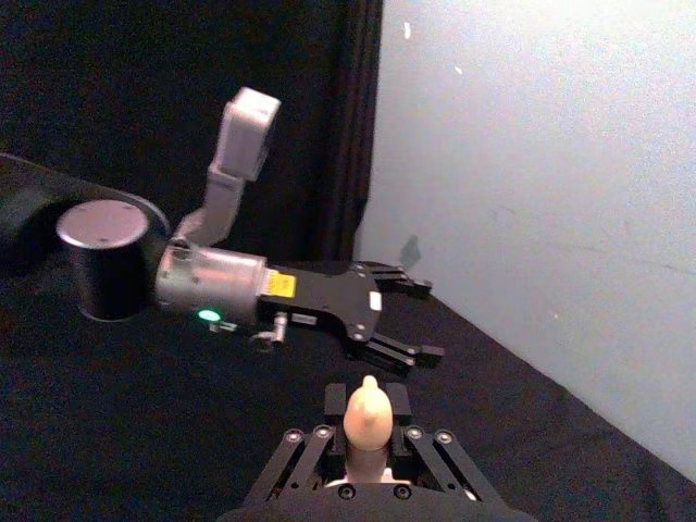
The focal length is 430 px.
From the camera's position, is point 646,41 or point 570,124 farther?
point 570,124

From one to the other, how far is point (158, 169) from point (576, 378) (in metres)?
0.80

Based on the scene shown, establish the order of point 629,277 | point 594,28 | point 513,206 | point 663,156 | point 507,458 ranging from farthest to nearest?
point 513,206 → point 594,28 → point 629,277 → point 663,156 → point 507,458

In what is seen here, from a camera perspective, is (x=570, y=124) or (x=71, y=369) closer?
(x=71, y=369)

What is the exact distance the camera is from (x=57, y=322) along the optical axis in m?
0.50

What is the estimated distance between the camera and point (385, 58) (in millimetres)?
894

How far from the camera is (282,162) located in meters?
0.94

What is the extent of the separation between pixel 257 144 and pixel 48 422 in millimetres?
298

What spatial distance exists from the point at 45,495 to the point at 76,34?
2.449ft

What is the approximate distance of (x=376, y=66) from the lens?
912 mm

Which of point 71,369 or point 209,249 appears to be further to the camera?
point 71,369

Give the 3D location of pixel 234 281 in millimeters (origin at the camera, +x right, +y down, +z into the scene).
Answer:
(-85, 15, 327)

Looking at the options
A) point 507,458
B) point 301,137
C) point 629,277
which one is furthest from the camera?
point 301,137

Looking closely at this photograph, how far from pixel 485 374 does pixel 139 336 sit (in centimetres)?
41.0

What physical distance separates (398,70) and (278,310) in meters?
0.68

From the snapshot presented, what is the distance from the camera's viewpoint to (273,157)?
0.93 metres

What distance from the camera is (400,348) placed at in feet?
1.05

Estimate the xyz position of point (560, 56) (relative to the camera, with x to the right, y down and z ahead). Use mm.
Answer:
(260, -249, 513)

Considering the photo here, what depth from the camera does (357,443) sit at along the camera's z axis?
0.13 m

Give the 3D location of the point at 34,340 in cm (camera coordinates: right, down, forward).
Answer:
(-33.6, 8.6, 45.7)

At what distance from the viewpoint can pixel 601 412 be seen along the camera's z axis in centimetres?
47.1

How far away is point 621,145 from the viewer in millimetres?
448

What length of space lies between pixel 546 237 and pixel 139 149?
0.74m
